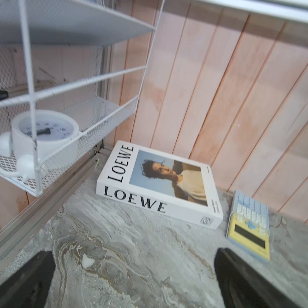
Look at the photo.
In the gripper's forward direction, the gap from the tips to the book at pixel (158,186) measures 24.0 cm.
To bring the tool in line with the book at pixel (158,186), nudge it right.
